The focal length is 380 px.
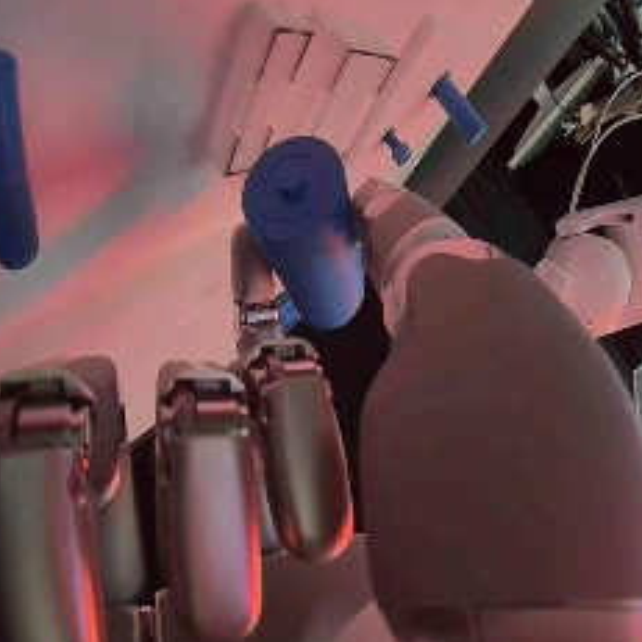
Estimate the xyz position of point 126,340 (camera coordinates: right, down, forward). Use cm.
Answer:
(-10.8, 0.8, 19.2)

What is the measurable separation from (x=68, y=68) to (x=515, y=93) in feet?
1.83

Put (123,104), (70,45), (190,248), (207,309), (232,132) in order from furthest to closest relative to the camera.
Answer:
(207,309)
(190,248)
(232,132)
(123,104)
(70,45)

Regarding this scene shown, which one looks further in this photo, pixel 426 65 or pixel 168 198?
pixel 426 65

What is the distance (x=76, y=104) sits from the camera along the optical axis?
8.7cm

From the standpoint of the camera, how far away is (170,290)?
19.4 centimetres

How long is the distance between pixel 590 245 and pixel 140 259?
1.208 ft

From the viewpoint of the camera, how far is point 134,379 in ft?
0.76

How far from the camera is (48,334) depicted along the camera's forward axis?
0.456ft

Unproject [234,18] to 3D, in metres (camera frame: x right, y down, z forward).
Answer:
(-0.029, -0.078, 0.105)

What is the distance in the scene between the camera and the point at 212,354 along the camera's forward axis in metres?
0.31

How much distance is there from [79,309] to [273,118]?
0.11 meters

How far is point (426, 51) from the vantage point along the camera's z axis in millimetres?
189

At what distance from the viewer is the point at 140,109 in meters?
0.10

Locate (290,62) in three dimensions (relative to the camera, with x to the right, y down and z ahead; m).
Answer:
(-0.011, -0.072, 0.119)

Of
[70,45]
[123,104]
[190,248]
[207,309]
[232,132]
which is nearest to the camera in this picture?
[70,45]

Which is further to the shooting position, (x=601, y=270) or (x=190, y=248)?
(x=601, y=270)

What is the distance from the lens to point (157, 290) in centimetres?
18.5

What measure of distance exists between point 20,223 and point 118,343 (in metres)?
0.12

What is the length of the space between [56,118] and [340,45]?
0.10 m

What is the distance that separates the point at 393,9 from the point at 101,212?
14.5 centimetres

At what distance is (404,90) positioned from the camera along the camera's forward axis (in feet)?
0.68

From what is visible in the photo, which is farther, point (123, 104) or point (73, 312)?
point (73, 312)
